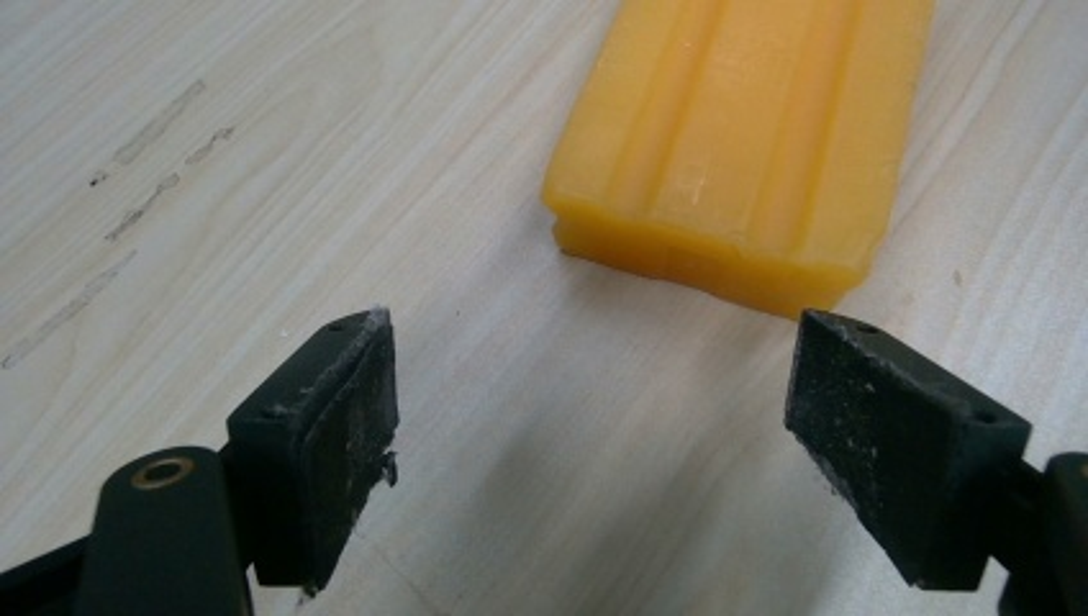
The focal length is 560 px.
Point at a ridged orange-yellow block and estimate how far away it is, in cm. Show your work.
Pixel: (722, 173)
Edges: (577, 101), (897, 166)
Size in the image = sqrt((897 - 577)^2 + (166 - 101)^2) = 327 px
Actual size ≈ 6.9 cm
Depth = focal length * actual size / size in the image = 560 * 6.9 / 327 = 11.8 cm
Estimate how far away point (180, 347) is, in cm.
15.9
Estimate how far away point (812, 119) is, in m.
0.12
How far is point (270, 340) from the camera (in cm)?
15.6
